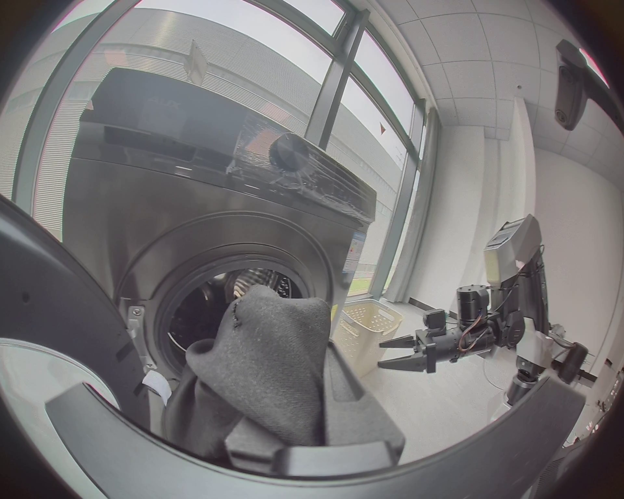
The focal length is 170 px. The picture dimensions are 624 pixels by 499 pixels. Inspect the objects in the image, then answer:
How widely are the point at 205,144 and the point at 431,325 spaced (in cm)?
41.9

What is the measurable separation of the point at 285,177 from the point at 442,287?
8.254 ft

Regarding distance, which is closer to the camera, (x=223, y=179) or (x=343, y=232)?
(x=223, y=179)

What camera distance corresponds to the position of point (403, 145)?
67.08 inches

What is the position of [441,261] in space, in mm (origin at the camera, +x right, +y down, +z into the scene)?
(1733, 162, 1904)

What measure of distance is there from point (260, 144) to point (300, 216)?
0.13 metres

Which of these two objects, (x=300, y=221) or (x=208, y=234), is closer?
(x=208, y=234)

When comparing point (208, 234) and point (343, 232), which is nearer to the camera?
point (208, 234)

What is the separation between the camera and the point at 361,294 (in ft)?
6.32

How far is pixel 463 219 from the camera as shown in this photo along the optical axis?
1720mm

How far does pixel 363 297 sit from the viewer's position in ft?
6.23

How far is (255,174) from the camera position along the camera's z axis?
209 mm

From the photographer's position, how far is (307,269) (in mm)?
343

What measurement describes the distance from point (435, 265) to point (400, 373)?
1.70 metres

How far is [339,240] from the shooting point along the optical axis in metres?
0.37

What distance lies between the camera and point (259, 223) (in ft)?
0.80

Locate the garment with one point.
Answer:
(273,363)

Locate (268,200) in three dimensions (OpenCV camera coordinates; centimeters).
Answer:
(-6.2, -7.1, 23.8)
